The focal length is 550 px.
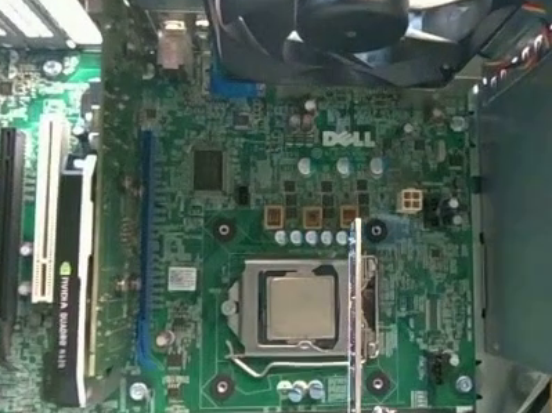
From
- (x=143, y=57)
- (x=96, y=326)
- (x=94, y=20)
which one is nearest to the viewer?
(x=96, y=326)

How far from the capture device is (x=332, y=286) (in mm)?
264

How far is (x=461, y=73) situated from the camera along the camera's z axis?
25.4cm

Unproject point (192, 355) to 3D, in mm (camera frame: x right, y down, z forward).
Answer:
(-39, 72, 264)

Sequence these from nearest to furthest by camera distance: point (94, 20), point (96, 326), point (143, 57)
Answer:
point (96, 326), point (94, 20), point (143, 57)

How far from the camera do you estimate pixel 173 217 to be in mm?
273

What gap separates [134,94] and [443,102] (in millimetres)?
153

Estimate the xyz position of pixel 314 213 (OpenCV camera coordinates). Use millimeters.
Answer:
(19, 4, 269)

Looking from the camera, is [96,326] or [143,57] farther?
[143,57]

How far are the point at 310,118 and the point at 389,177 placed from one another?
50 mm

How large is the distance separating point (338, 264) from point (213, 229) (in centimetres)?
6.3

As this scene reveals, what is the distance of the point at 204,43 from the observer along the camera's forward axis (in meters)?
0.274

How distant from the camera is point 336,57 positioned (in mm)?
223

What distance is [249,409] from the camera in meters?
0.262

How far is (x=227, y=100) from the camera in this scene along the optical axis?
0.282 m

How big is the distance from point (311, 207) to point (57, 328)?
0.125m

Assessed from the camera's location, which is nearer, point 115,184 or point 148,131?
point 115,184

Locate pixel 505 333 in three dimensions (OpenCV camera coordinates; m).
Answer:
(0.110, 0.061, 0.252)

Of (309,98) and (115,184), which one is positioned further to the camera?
(309,98)

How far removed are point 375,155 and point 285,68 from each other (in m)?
0.080

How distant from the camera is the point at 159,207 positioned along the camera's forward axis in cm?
27.4

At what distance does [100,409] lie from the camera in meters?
0.260

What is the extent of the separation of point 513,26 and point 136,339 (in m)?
0.216
